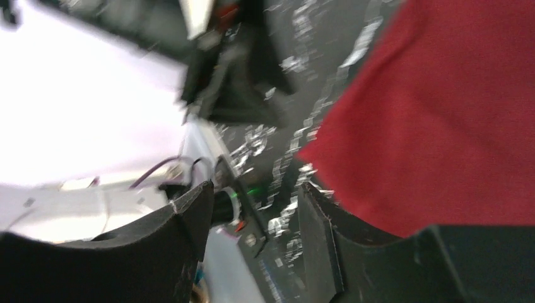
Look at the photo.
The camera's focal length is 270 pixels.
Distance from the claw tips to the red cloth @ column 420, row 154 is estimated at 14.7 cm.
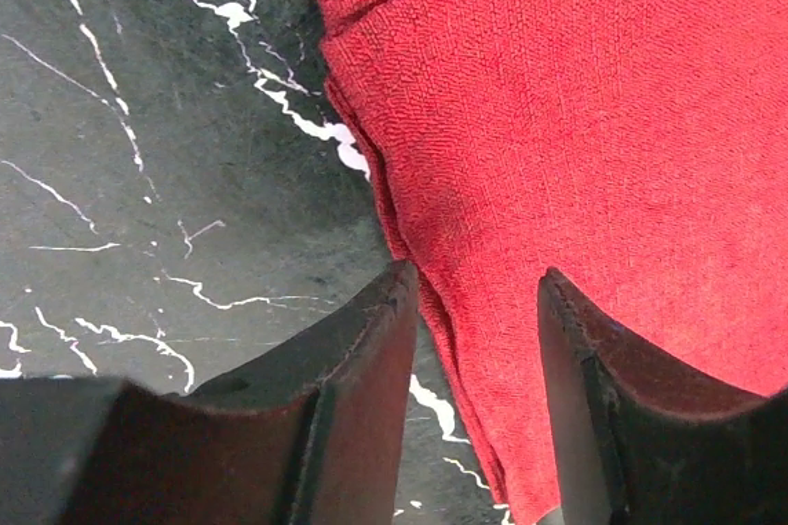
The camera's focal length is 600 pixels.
Distance from the claw tips to the red cloth @ column 682, row 66 is estimated at 8.3 cm.
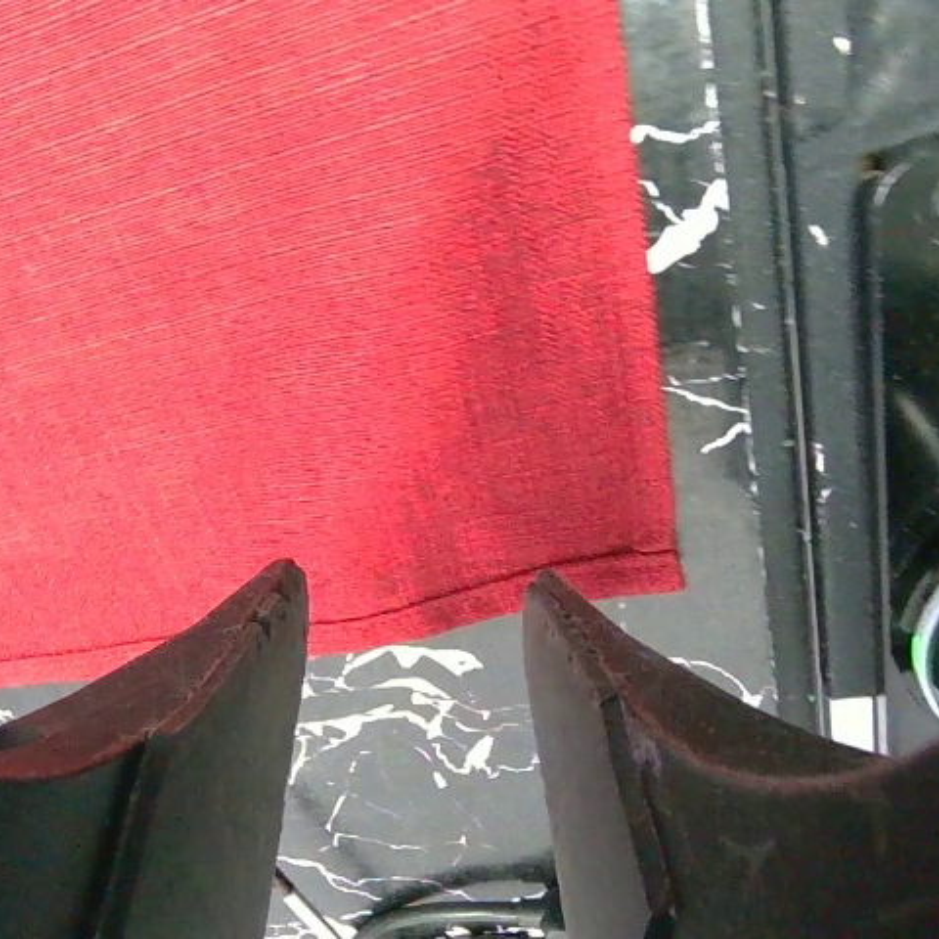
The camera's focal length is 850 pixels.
Distance from the claw tips to the red cloth @ column 137, row 294 is estimated at 8.6 cm.
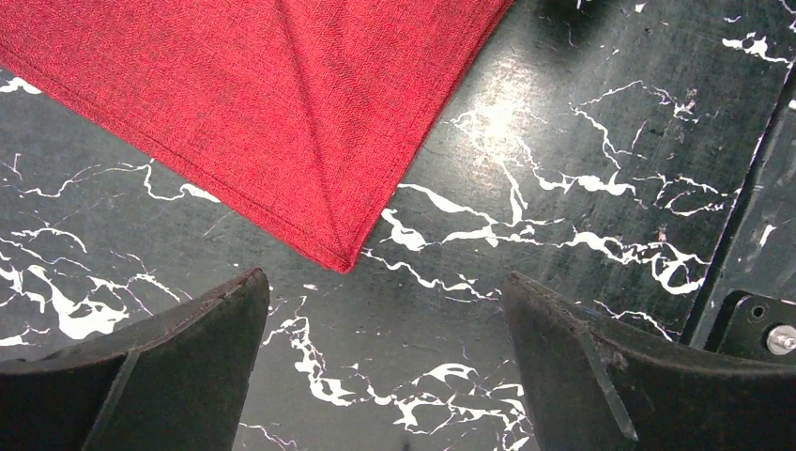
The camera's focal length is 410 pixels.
Distance from the claw tips to the red cloth @ column 277, row 96 is estimated at 12.5 cm.
